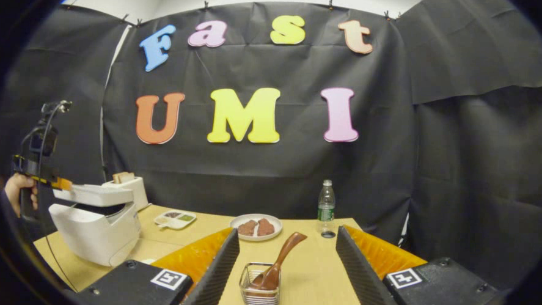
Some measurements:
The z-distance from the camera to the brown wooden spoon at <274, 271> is 30.8 cm.
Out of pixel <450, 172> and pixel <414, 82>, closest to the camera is pixel <450, 172>.
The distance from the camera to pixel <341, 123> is 85.9 cm.
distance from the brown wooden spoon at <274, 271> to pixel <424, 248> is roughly 87.1 cm
